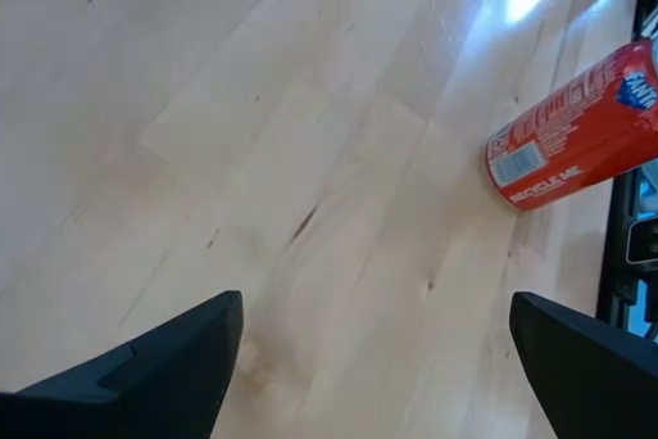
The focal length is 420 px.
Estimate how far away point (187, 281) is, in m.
0.202
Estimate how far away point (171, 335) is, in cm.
7.8
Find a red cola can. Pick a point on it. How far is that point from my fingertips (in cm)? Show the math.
Where the fingertips would meet: pixel (375, 308), depth: about 11.0 cm
Red cola can: pixel (636, 104), depth: about 21.0 cm
Ahead = object depth - fingertip depth = 21.0 - 11.0 = 10.0 cm
Right of the fingertips: about 14.3 cm
Down from the fingertips: about -8.6 cm
Distance = sqrt(ahead^2 + right^2 + down^2) = sqrt(10.0^2 + 14.3^2 + (-8.6)^2) = 19.5 cm
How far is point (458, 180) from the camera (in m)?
0.294
